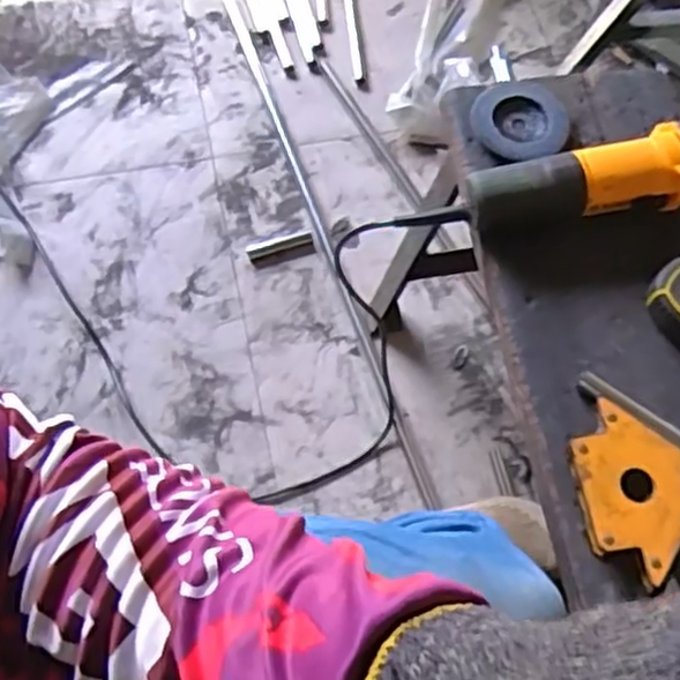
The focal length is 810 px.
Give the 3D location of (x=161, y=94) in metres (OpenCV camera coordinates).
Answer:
(-0.276, -0.381, 1.249)

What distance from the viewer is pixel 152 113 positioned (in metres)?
1.235

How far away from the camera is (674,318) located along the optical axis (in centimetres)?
68.4

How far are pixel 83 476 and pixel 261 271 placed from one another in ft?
2.842

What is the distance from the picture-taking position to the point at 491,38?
1310 millimetres

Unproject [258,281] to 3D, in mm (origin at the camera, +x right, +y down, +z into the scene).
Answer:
(-116, -84, 1145)

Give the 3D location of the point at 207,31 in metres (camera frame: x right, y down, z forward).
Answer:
(-0.213, -0.495, 1.290)

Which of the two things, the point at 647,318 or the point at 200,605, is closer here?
the point at 200,605

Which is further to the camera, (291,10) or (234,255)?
(291,10)

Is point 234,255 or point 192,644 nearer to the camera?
point 192,644

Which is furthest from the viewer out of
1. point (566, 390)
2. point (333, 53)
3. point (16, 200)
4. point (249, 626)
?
point (333, 53)

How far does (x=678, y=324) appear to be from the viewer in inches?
26.85

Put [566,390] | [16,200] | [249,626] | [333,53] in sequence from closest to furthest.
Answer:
[249,626], [566,390], [16,200], [333,53]

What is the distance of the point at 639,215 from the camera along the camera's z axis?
73.2 centimetres

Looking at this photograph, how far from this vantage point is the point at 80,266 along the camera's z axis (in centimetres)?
112.9

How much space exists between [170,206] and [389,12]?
49.4 cm

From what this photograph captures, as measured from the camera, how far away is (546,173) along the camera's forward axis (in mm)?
706

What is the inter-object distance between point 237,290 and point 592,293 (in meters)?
0.556

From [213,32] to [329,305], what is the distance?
0.507 meters

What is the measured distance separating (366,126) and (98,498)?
3.405ft

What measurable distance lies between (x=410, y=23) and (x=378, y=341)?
552 mm

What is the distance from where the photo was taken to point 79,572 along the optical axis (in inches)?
10.63

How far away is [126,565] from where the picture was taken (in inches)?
10.44
